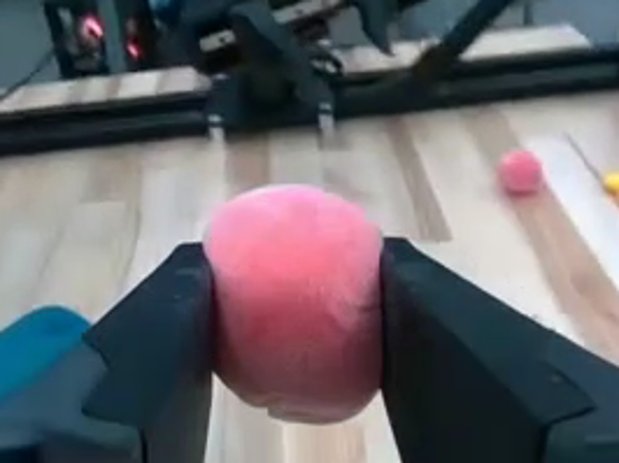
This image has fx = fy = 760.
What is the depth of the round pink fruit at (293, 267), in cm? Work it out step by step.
True span ≈ 3.2 cm
Endpoints: (293, 184), (293, 419)
Span in pixels = 419 - 184 = 235 px
Depth = focal length × true span / span in pixels = 760 × 3.2 / 235 = 10.3 cm
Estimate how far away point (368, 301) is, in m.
0.098
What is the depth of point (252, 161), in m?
0.720
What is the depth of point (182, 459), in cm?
7.2
